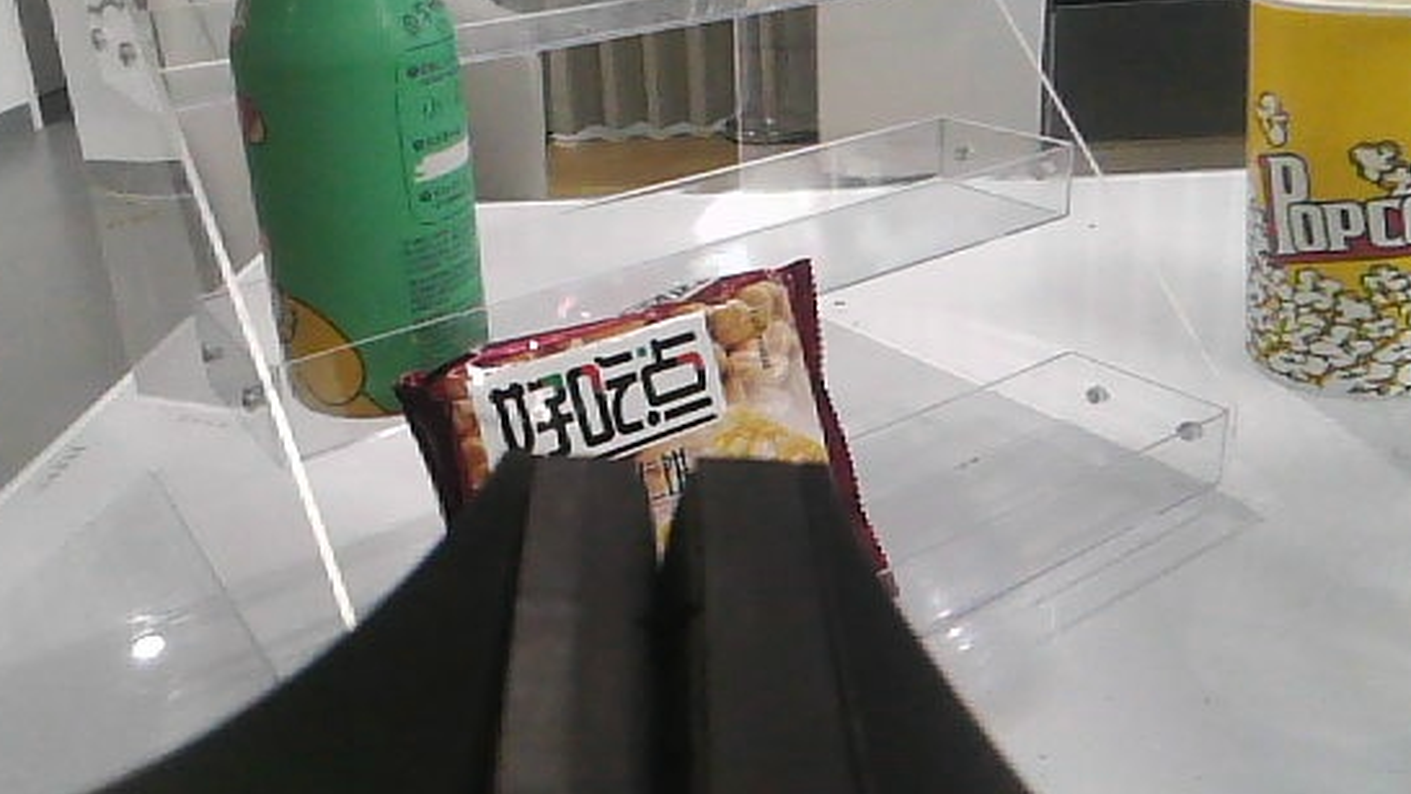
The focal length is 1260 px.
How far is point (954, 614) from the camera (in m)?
0.444
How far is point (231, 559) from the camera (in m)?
0.507
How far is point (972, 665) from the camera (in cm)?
41.6
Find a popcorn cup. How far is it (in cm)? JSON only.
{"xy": [1368, 226], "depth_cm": 54.1}
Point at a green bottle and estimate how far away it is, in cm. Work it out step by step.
Location: (344, 47)
Endpoints: (234, 67), (454, 34)
Span in the image = √((454 - 234)² + (67 - 34)²) = 222 px
Real span ≈ 6.3 cm
Distance from the camera = focal length · real span / span in the image = 1260 · 6.3 / 222 = 35.8 cm
